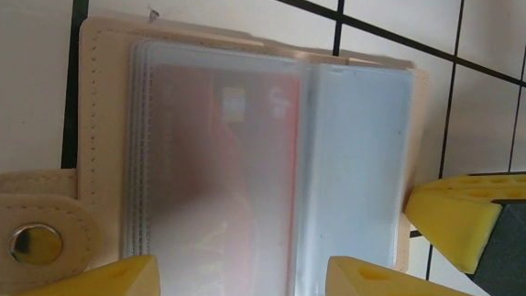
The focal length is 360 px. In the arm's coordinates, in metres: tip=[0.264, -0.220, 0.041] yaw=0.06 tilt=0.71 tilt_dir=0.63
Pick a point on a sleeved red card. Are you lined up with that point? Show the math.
Sleeved red card: at (222, 194)
Going straight down, the gripper lands at: (197, 243)
Error right in the image ≈ 0.009 m
Error up in the image ≈ 0.014 m
Image right, in the arm's axes = (cos(yaw), sin(yaw)) = (cos(0.06), sin(0.06)) = (0.998, 0.060)
Image up, in the arm's axes = (-sin(yaw), cos(yaw)) = (-0.060, 0.998)
Move = error right × image right + error up × image up = 0.009 × (0.998, 0.060) + 0.014 × (-0.060, 0.998) = (0.008, 0.015) m
Target = tip + move = (0.264, -0.220) + (0.008, 0.015) = (0.272, -0.205) m
Distance to move = √(0.008² + 0.015²) = 0.017 m
Lined up (within 0.02 m)? 0.017 < 0.02, so yes
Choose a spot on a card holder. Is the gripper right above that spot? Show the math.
Card holder: at (354, 167)
Going straight down, the gripper lands at: (197, 243)
Error right in the image ≈ 0.073 m
Error up in the image ≈ 0.018 m
Image right, in the arm's axes = (cos(yaw), sin(yaw)) = (cos(0.06), sin(0.06)) = (0.998, 0.060)
Image up, in the arm's axes = (-sin(yaw), cos(yaw)) = (-0.060, 0.998)
Move = error right × image right + error up × image up = 0.073 × (0.998, 0.060) + 0.018 × (-0.060, 0.998) = (0.072, 0.022) m
Target = tip + move = (0.264, -0.220) + (0.072, 0.022) = (0.336, -0.198) m
Distance to move = √(0.072² + 0.022²) = 0.075 m
Lined up (within 0.02 m)? 0.075 ≥ 0.02, so no
